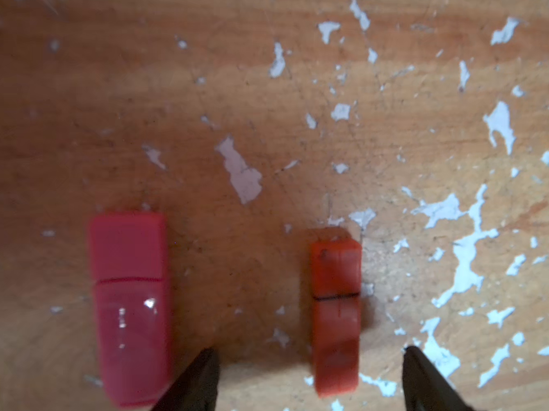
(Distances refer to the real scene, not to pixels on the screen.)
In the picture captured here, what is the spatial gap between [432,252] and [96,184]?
0.115m

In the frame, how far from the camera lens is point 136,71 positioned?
0.266 feet

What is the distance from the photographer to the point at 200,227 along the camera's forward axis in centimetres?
9.1

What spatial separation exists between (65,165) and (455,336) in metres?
0.151

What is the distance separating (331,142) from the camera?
0.089 meters

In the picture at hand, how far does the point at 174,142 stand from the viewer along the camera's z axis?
85 mm

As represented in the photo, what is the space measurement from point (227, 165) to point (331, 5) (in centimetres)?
5.5

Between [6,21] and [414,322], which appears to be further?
[414,322]

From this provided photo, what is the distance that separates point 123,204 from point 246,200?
35mm

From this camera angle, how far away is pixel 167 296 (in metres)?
0.090

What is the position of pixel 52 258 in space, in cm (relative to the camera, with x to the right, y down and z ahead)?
(-6.3, 1.4, 8.9)

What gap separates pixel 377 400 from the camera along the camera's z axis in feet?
0.366

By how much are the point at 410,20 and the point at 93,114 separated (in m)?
0.097

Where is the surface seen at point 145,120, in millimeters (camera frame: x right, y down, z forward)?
(-36, -23, 84)

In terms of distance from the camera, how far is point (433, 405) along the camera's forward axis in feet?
0.216

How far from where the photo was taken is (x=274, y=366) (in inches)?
4.08

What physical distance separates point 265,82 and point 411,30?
0.164ft

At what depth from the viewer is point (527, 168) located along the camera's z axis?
9.7cm

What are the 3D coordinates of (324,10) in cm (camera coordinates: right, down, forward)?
(1.5, -5.4, 8.1)

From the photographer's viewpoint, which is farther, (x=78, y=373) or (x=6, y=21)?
(x=78, y=373)

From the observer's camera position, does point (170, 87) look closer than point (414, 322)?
Yes
